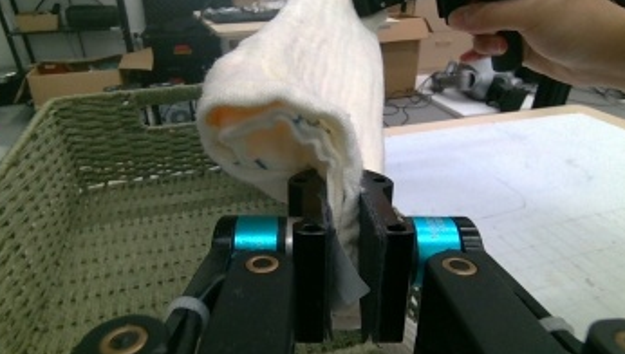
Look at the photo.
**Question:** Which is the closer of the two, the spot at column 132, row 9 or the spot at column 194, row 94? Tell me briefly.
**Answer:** The spot at column 194, row 94 is nearer the lens.

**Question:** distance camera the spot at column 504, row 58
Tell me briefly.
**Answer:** That's 34 centimeters.

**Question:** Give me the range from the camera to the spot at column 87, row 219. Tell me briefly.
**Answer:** I'd estimate 41 centimeters.

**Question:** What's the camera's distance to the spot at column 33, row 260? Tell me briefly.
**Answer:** 30 centimeters.

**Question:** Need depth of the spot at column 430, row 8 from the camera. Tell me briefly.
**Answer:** I'd estimate 296 centimeters.

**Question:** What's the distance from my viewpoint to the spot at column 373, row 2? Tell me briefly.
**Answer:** Somewhere near 31 centimeters.

